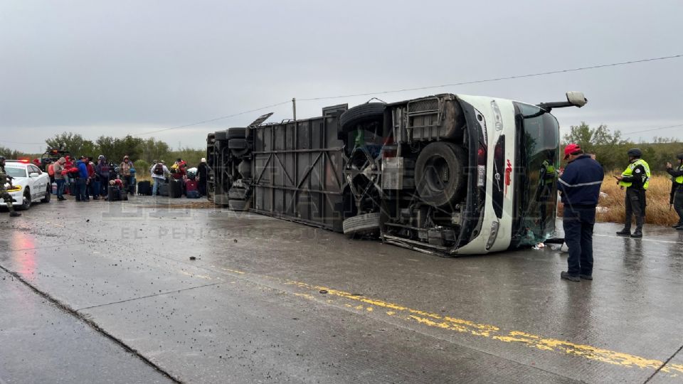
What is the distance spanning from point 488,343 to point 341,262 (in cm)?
363

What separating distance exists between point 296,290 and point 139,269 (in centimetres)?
255

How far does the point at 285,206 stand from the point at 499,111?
661cm

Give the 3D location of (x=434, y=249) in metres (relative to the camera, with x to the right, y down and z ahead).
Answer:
(1.58, 0.97, 8.11)

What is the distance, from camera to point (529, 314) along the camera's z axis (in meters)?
4.90

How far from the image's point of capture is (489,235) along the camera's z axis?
770 centimetres

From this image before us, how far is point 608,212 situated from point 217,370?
42.4 feet

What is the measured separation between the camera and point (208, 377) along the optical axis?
345 centimetres

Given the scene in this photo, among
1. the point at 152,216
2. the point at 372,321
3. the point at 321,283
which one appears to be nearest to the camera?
the point at 372,321

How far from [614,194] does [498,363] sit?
14.8 meters

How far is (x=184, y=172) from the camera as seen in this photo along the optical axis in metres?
21.2

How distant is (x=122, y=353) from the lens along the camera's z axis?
12.7 ft

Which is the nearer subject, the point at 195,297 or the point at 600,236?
the point at 195,297

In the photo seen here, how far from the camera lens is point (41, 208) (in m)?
14.9

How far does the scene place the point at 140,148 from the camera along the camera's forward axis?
5394 centimetres

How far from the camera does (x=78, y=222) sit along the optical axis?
11.5 meters

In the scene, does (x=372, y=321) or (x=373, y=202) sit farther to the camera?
(x=373, y=202)

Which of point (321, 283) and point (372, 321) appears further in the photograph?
point (321, 283)

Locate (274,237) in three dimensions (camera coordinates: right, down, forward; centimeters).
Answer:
(-138, 94, 980)

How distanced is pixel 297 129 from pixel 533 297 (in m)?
7.86

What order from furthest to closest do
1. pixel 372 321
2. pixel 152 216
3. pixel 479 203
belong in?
pixel 152 216 > pixel 479 203 > pixel 372 321

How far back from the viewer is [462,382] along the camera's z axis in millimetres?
3383

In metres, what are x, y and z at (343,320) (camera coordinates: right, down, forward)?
(0.02, 1.27, 4.70)
